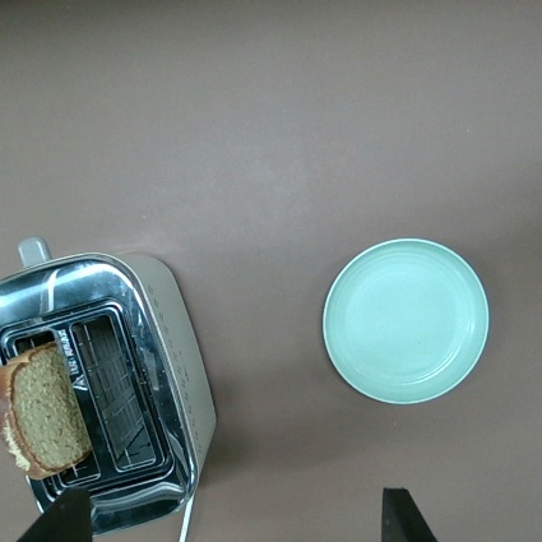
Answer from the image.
### how much do we translate the arm in the plane normal to the approach direction to target the toaster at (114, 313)
a: 123 millimeters right / 38 millimeters up
b: 123 millimeters right / 38 millimeters down
c: 123 millimeters left / 38 millimeters down
d: 123 millimeters left / 38 millimeters up
d: 123 millimeters left / 38 millimeters up

### How far forward along the gripper's axis does the slice at (37, 413) sit relative to the gripper's fingertips?
a: 237 millimeters
b: 409 millimeters
a: 237 millimeters

### How far laterally do the gripper fingers have to travel to be aligned with the slice at (37, 413)?
a: 181 millimeters right
b: 181 millimeters left
b: 181 millimeters left

### How much approach distance remains between the fingertips and the toaster?
a: 263 millimeters
b: 57 millimeters
c: 122 millimeters
a: 263 millimeters

